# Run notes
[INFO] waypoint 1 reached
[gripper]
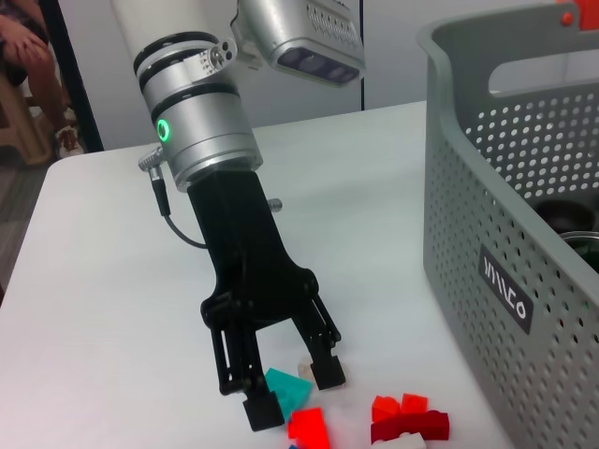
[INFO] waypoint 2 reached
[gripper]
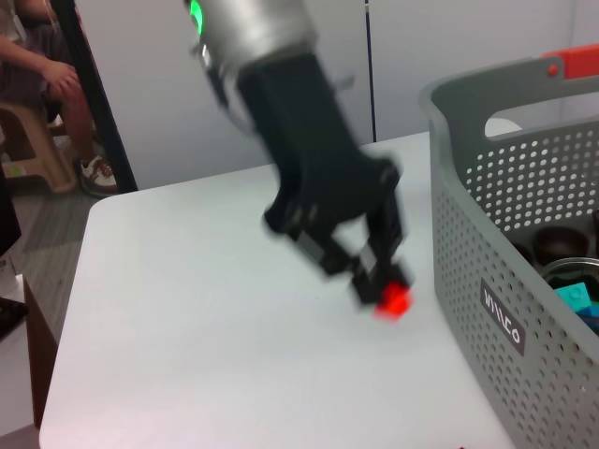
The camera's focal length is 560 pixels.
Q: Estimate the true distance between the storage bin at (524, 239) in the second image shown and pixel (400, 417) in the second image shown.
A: 8.8 in.
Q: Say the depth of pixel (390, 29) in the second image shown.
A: 33.5 in.
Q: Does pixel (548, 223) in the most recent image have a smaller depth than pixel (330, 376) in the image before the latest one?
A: Nope.
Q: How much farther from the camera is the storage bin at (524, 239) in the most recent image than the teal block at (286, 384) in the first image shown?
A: 6.5 in.
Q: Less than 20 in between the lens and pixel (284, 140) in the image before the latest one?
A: Nope.
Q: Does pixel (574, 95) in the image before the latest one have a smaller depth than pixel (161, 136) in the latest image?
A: Yep.
